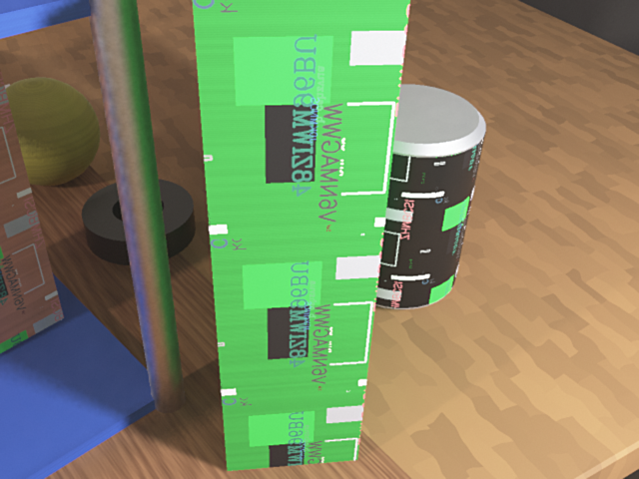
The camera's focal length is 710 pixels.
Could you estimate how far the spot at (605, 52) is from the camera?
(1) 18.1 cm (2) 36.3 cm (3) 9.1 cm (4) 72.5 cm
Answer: (4)
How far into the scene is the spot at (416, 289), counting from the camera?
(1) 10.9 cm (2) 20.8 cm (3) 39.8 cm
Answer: (3)
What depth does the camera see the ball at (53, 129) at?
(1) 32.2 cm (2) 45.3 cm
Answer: (2)
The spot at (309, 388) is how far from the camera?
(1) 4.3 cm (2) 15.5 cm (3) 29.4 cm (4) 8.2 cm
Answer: (3)
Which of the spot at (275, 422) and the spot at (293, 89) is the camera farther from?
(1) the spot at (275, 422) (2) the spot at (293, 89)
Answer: (1)
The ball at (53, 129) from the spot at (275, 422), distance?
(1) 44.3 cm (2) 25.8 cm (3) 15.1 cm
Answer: (2)
